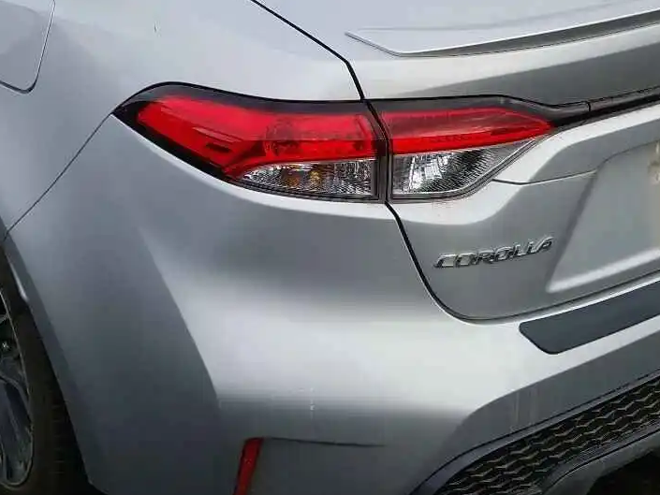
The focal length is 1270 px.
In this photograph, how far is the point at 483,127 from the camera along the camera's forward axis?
1945 mm

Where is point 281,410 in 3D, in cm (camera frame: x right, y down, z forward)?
(-8, 25, 203)

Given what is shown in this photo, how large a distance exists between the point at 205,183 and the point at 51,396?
2.34 feet

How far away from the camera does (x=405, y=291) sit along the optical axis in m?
2.00

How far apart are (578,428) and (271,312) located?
22.1 inches

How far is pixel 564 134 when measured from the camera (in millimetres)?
2006

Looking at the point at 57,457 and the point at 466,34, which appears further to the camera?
the point at 57,457

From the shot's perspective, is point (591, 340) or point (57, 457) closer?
point (591, 340)

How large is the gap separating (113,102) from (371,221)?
49 cm

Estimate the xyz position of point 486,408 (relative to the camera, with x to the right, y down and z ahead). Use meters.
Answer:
(0.24, 0.25, 2.01)

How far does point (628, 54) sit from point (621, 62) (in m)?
0.02

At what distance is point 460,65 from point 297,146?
0.92 feet

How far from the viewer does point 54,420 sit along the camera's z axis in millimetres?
2503

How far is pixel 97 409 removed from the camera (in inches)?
90.0

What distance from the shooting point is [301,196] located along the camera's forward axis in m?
1.96

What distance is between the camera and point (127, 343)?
2.16 meters

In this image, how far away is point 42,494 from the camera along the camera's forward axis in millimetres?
2655

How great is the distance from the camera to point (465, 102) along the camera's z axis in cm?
193

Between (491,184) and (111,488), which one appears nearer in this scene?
(491,184)

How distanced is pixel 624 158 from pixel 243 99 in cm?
64

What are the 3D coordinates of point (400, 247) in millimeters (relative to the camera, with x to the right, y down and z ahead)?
(108, -1, 1972)
